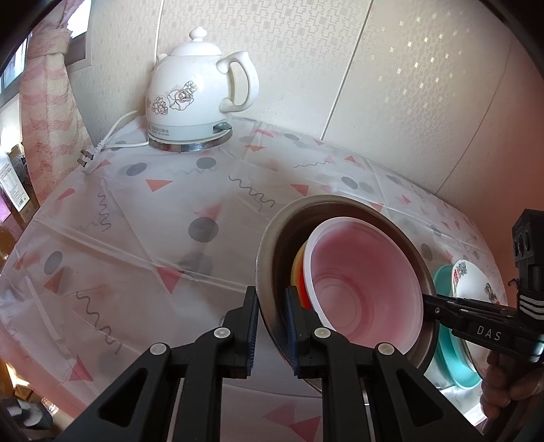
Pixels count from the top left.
Of point <390, 261> and point <329, 117>, the camera is closer to point <390, 261>.
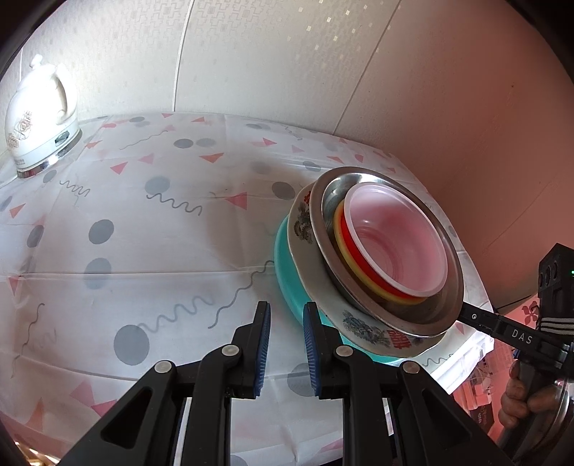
Of point <297, 231> and point <270, 386>, the camera is closer to point <270, 386>.
